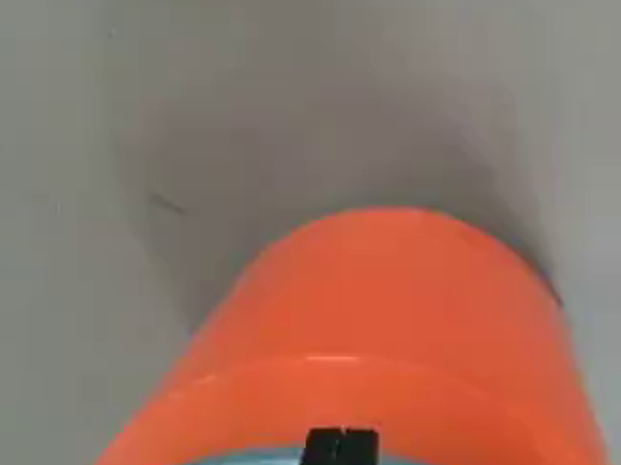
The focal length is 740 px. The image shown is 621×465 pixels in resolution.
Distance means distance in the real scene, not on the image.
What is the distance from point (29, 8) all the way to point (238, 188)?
4.97 inches

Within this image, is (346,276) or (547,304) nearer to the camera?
(346,276)

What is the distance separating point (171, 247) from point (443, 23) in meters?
0.17

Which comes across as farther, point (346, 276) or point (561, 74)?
point (561, 74)

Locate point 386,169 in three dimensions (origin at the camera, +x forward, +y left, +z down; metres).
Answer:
(0.346, -0.036, -0.030)

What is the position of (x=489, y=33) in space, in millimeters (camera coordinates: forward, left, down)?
(321, -79, -89)

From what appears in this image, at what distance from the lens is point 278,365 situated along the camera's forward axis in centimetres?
19.9

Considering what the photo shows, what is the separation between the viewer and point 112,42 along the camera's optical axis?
1.151ft

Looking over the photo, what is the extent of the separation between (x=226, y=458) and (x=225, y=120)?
0.692 ft

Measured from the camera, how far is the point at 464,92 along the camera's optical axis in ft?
1.08

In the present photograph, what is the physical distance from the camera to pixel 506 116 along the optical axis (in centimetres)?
33.0

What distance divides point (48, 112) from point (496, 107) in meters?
0.21

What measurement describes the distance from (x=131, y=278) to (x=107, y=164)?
0.194ft

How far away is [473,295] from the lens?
0.855 ft

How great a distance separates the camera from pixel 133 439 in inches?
7.97

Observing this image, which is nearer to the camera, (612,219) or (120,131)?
(612,219)

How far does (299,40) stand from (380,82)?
41 millimetres

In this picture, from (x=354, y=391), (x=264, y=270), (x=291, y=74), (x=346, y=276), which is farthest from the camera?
(x=291, y=74)

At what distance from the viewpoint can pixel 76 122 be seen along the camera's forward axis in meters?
0.36

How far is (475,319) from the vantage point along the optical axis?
23.9cm

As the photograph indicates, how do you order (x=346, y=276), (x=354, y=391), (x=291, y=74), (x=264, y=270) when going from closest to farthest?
(x=354, y=391) < (x=346, y=276) < (x=264, y=270) < (x=291, y=74)

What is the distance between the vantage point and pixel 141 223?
37.5 centimetres

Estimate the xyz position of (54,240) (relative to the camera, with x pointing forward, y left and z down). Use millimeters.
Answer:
(386, 128, 4)
